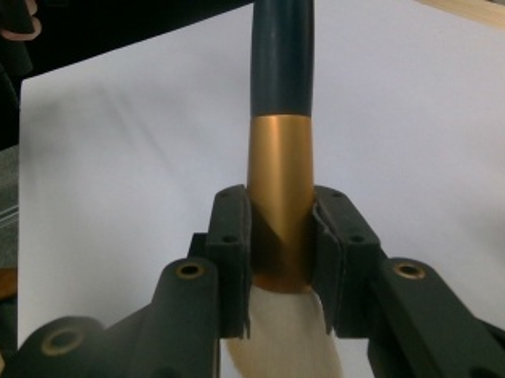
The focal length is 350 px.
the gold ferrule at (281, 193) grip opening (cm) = 1.4
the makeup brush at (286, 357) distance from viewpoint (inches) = 3.1
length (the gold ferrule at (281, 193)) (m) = 0.040
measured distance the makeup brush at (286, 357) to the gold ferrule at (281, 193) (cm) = 3.7
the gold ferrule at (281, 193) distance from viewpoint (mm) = 79
